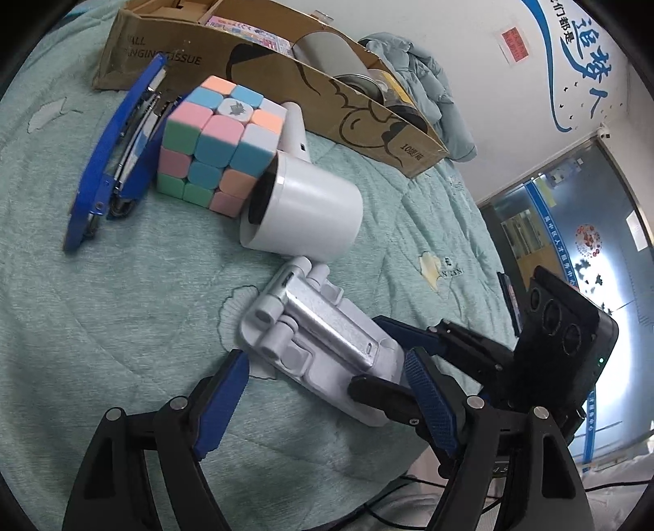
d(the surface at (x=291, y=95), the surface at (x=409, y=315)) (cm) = 24
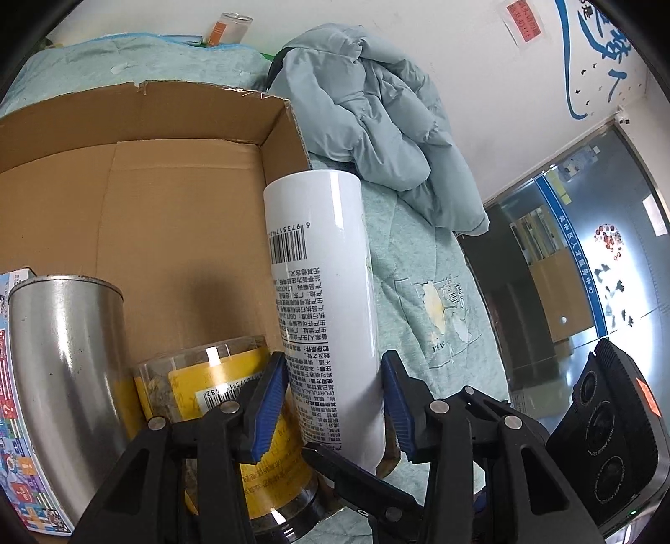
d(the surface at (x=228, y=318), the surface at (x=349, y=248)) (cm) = 13
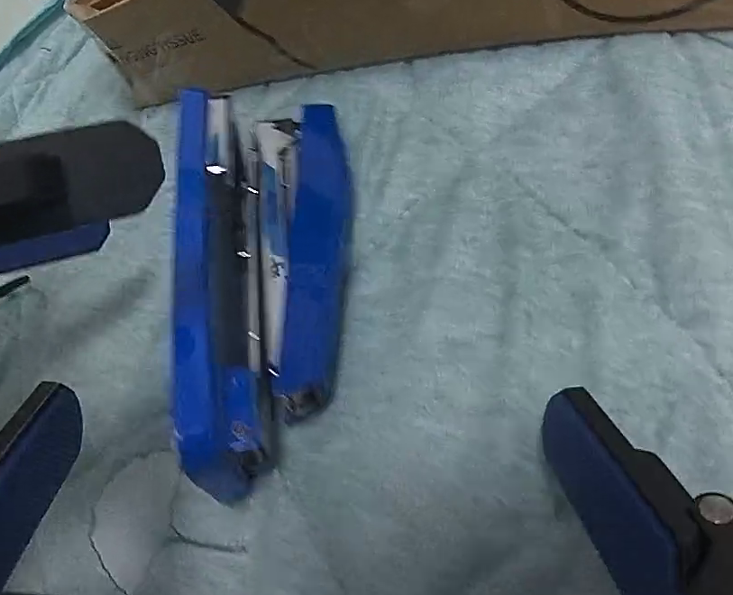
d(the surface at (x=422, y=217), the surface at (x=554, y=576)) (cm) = 11
